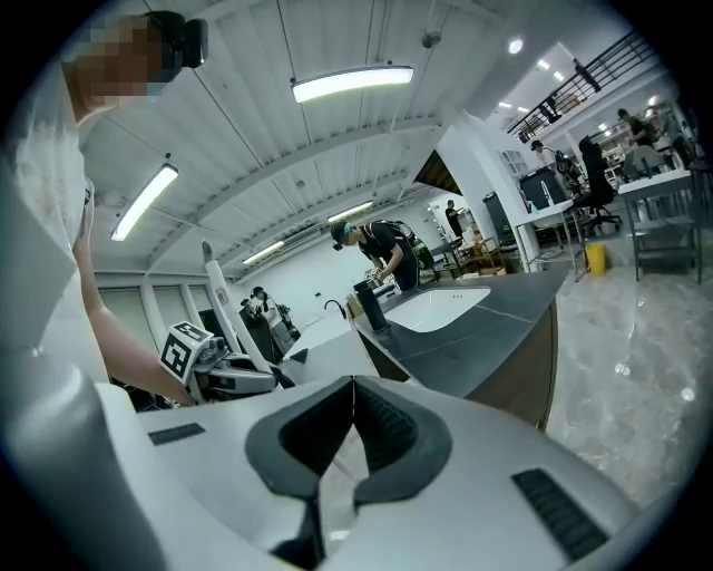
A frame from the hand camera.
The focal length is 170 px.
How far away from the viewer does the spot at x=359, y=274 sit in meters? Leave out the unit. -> 4.18
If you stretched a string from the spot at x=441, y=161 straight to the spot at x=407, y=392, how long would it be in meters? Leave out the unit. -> 4.42
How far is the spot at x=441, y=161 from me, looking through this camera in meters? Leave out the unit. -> 2.89
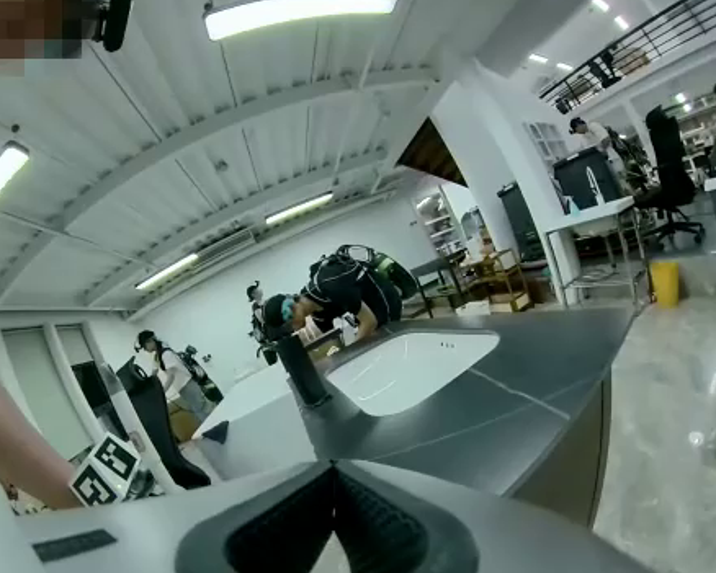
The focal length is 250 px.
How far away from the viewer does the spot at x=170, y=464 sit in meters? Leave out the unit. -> 0.76
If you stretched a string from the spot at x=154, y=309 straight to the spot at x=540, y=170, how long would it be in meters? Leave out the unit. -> 5.43
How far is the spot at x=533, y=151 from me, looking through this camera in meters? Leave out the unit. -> 2.03
